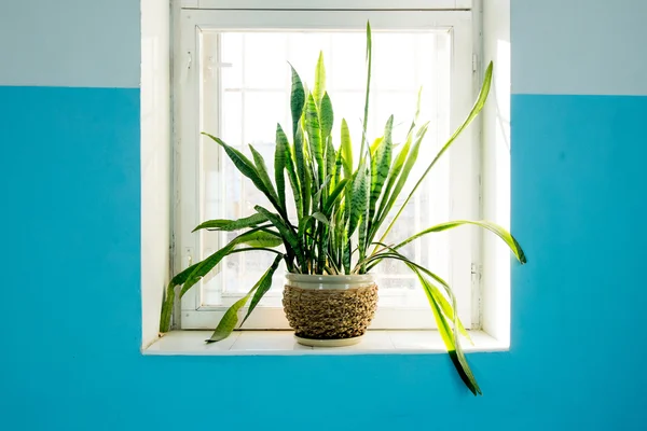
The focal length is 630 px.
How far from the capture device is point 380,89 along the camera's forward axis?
2016 mm

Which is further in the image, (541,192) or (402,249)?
(402,249)

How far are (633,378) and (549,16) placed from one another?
984 mm

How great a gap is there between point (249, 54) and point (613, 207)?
117 cm

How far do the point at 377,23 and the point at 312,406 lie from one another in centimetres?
114

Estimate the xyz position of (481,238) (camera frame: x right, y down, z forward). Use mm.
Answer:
(485, 71, 1941)

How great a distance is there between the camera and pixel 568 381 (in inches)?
65.7

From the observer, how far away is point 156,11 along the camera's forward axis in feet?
5.92

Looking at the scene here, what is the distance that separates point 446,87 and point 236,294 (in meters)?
0.92

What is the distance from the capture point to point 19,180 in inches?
65.4

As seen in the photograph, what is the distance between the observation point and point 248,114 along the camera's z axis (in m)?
2.01

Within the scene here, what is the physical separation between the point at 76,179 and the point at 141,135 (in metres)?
0.21

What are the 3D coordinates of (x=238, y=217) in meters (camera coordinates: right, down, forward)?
(-0.27, 0.01, 1.99)

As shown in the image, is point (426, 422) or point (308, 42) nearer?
point (426, 422)

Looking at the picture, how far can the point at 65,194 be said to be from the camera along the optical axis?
166 cm

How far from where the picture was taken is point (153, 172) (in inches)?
70.0

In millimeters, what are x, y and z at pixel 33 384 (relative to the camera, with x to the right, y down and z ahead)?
(-756, 441, 1653)

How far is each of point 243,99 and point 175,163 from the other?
0.97ft

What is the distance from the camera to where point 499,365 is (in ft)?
5.46

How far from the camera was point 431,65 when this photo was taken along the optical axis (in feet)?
6.61
